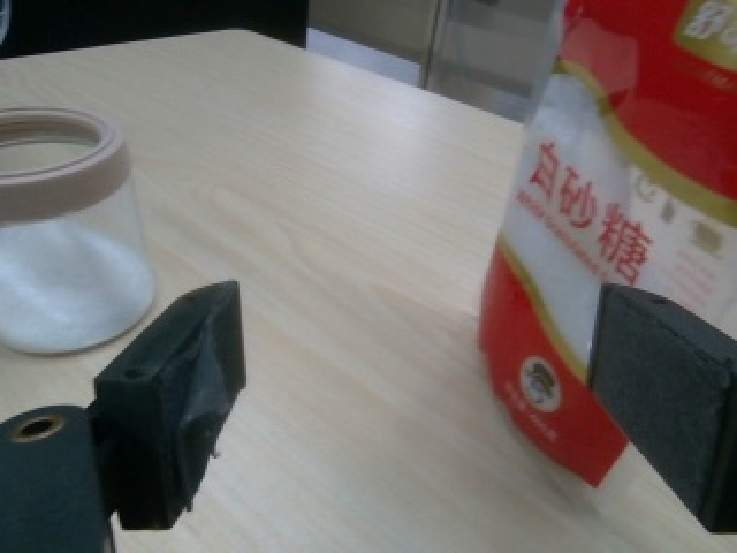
- What depth would a depth sensor at the camera report for the bag at (678, 197)? Answer in cm.
- 13.9 cm.
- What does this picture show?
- A robot gripper's two dark jaws are in front of a red and white bag labelled as white sugar, with an open clear jar of white contents to the left.
- How far is the spot at (360, 208) from me, looking through this camera? Answer in cm.
- 37.3 cm.
- From this vantage point, how far off is the spot at (698, 67)? Answer in cm.
- 12.7 cm.
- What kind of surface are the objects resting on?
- They are on a light wood-grain tabletop.
